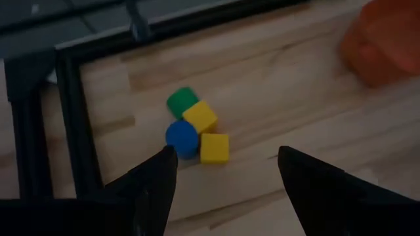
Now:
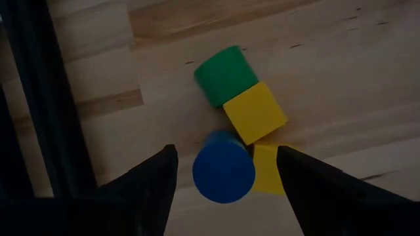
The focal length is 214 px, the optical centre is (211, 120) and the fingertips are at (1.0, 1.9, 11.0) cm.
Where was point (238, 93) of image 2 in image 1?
[190, 106]
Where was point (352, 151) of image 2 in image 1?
[263, 140]
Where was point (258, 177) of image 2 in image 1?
[205, 151]
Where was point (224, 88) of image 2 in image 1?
[182, 106]
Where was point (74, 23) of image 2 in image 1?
[95, 84]
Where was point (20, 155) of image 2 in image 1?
[48, 165]
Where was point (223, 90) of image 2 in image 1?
[182, 107]
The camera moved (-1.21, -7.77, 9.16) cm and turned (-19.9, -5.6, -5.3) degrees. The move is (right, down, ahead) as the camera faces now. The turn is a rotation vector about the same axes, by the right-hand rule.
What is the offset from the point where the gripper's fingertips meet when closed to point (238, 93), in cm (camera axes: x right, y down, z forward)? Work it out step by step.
Same point in image 1: (190, 106)
Lens distortion: small
With the camera's turn undone = (190, 106) rotated by (19.9, 5.6, 5.3) degrees = (215, 26)
Parallax in y = 26 - 93 = -67 px
Pixels from centre = 26 - 120 = -94 px
Depth = (focal length × move down - pixels from centre × move ahead) / parallax = (214 × (-7.77) - (-94) × 9.16) / (-67) = (-1662.78 - (-861.04)) / (-67) = -801.74 / (-67) = 12.0 cm
Right of the camera = (x - centre x) × depth / focal length = (238 - 211) × 12.0 / 214 = 1.5 cm
Down from the camera = (y - centre y) × depth / focal length = (93 - 120) × 12.0 / 214 = -1.5 cm
From the fingertips = (right, down, depth) - fingertips = (1.5, -1.5, 12.0) - (1.0, 1.9, 11.0) = (0.5, -3.4, 1.0) cm
Between the fingers? no
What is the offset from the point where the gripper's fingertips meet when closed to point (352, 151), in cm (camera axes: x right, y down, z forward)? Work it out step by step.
Same point in image 1: (263, 140)
Lens distortion: small
With the camera's turn undone = (263, 140) rotated by (19.9, 5.6, 5.3) degrees = (289, 70)
Parallax in y = 70 - 151 = -81 px
Pixels from centre = 70 - 120 = -50 px
Depth = (focal length × move down - pixels from centre × move ahead) / parallax = (214 × (-7.77) - (-50) × 9.16) / (-81) = (-1662.78 - (-458)) / (-81) = -1204.78 / (-81) = 14.9 cm
Right of the camera ≈ 10.0 cm
Down from the camera ≈ 2.2 cm
From the fingertips = (right, down, depth) - fingertips = (10.0, 2.2, 14.9) - (1.0, 1.9, 11.0) = (9.0, 0.3, 3.9) cm
Between the fingers? no
